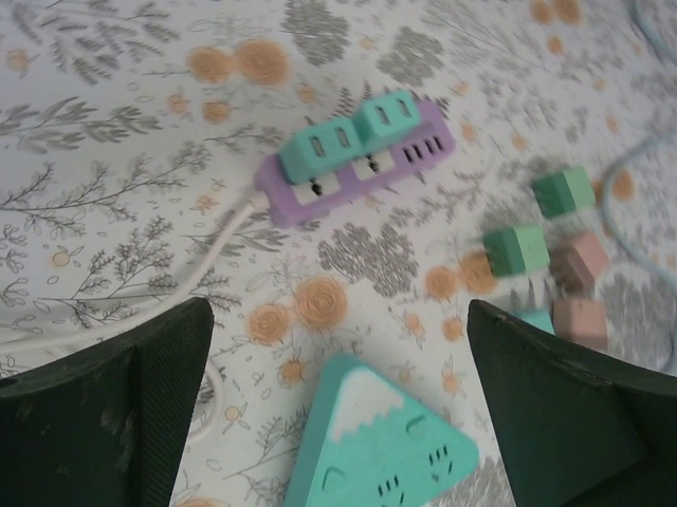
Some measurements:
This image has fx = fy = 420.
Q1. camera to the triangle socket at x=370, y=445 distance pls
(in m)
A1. It's 0.266 m away.

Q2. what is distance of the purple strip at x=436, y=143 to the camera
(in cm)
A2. It's about 33.8 cm away.

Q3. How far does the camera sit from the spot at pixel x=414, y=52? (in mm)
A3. About 377 mm from the camera.

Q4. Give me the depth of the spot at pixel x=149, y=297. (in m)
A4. The depth is 0.275 m.

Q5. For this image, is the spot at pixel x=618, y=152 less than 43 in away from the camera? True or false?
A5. true

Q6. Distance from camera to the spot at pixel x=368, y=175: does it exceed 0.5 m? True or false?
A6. false

